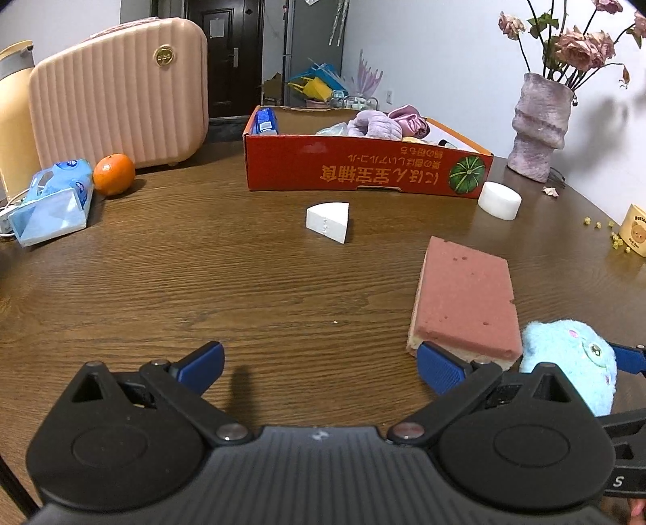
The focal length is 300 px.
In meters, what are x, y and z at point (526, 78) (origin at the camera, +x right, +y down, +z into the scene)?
(0.444, -0.416, 0.442)

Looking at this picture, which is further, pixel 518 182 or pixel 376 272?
pixel 518 182

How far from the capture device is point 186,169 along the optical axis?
0.403 meters

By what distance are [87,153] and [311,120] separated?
1.278 ft

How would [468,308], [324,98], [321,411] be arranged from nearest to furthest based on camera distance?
1. [321,411]
2. [468,308]
3. [324,98]

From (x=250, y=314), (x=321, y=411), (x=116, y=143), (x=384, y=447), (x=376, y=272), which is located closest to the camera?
(x=384, y=447)

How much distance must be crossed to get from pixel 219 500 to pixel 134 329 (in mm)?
179

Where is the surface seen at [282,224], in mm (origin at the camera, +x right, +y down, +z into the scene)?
(-38, -44, 290)

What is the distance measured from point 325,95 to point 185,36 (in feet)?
7.252

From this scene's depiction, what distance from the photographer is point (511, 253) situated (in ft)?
0.932

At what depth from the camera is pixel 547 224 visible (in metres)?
0.362

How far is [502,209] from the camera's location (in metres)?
0.340

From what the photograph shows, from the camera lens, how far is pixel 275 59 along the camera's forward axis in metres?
3.633

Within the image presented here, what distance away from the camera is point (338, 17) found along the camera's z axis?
2.094 meters

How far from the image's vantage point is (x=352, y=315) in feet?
0.675

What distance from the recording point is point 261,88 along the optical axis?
12.614 feet

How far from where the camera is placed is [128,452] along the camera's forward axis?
0.044 meters

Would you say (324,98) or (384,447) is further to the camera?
(324,98)

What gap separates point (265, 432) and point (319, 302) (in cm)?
15.4

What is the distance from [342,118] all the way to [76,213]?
0.453 meters

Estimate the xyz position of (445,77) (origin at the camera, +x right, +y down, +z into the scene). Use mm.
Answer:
(560, -867, 1075)

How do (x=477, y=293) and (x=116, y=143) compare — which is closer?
(x=477, y=293)

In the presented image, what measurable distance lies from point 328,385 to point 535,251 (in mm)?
296
